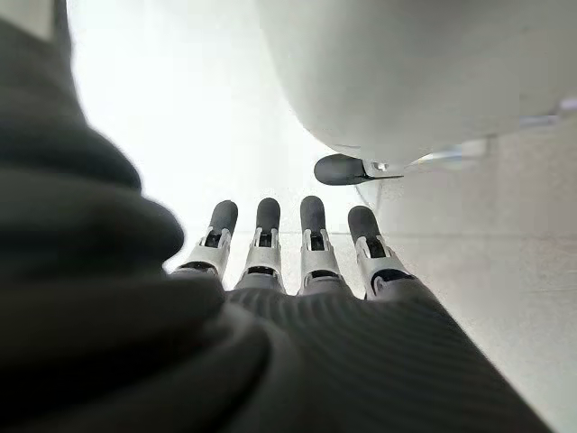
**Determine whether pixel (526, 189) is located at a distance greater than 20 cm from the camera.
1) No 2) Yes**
2

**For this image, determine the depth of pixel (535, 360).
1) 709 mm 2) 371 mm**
2

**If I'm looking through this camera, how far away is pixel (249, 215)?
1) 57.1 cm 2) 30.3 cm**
1

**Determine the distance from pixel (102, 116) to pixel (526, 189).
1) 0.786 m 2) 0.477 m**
1

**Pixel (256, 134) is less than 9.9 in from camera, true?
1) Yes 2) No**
2

